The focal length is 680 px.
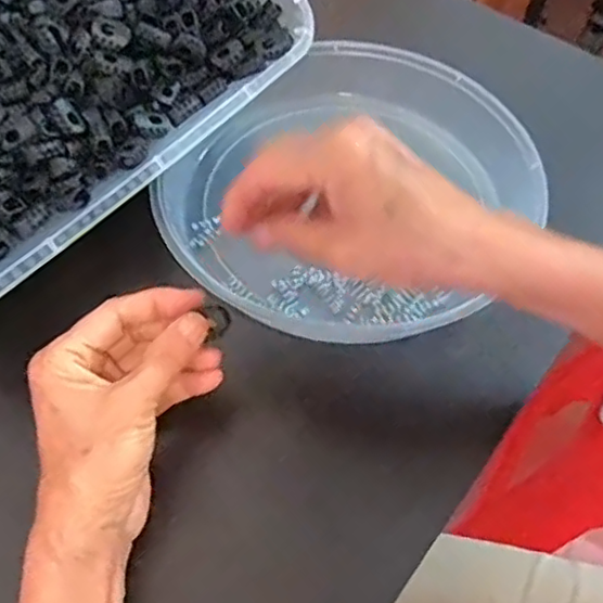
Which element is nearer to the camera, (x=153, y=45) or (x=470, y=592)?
(x=153, y=45)

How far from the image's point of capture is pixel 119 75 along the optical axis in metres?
0.39

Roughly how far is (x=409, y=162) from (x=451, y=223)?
0.109ft

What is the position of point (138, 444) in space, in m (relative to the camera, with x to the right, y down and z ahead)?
(-0.072, 0.063, 0.301)

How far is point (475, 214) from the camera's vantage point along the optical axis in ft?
0.96

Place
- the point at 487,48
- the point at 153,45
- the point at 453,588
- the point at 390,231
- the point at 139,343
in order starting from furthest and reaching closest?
the point at 487,48 > the point at 453,588 > the point at 153,45 > the point at 139,343 > the point at 390,231

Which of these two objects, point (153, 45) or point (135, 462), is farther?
point (153, 45)

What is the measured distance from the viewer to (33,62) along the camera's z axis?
0.39m

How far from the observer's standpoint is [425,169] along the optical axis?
0.983ft

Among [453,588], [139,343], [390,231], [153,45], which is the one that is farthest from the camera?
[453,588]

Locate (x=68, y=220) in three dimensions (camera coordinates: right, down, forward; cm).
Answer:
(-12.1, -4.2, 35.4)

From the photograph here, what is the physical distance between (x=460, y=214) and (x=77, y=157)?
217 mm

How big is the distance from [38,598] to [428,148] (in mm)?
368

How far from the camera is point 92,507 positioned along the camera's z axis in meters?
0.28

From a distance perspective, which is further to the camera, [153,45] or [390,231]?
[153,45]

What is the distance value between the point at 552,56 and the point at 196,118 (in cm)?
32.2

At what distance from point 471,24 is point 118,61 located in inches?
12.92

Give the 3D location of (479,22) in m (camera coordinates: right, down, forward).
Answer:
(0.152, -0.239, 0.577)

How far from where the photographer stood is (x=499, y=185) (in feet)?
1.49

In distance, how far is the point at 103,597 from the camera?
0.28m

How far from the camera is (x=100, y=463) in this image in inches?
11.37

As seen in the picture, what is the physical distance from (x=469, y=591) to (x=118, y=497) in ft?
0.87

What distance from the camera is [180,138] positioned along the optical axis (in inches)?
15.46
